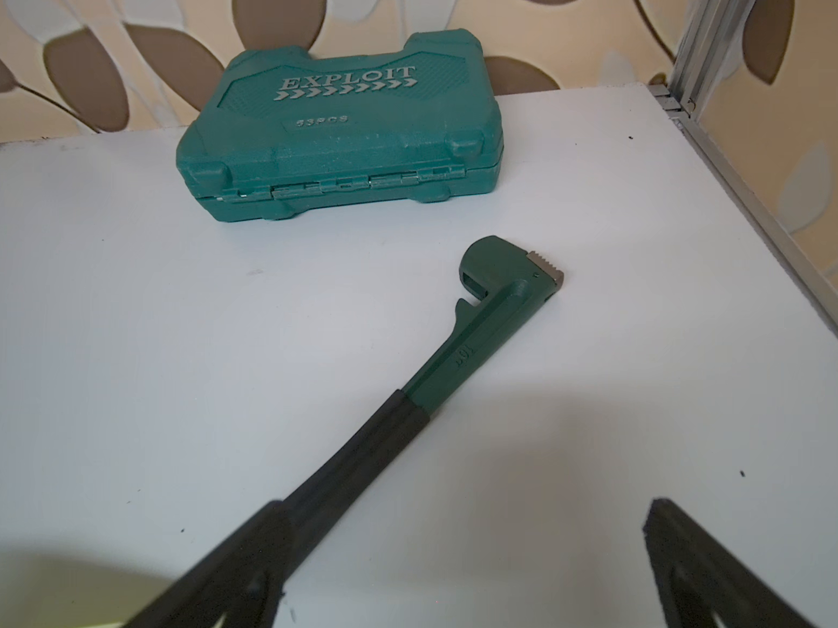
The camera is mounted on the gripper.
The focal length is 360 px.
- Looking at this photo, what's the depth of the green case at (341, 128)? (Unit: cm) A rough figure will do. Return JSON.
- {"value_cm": 27}
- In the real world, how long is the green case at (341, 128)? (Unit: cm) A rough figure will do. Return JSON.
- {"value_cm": 25}
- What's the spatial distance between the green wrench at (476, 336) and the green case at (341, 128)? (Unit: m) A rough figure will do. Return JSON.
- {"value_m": 0.18}
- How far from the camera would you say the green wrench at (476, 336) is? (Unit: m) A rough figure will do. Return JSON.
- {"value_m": 0.22}
